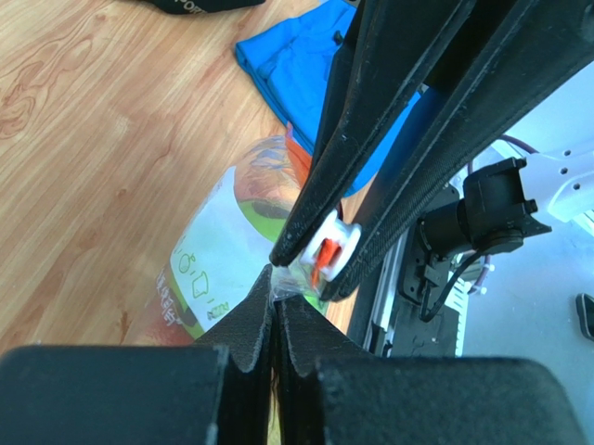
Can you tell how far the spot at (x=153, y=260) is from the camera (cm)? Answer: 33.8 cm
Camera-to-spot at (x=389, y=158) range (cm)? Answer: 9.4 cm
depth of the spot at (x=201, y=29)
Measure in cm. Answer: 44.4 cm
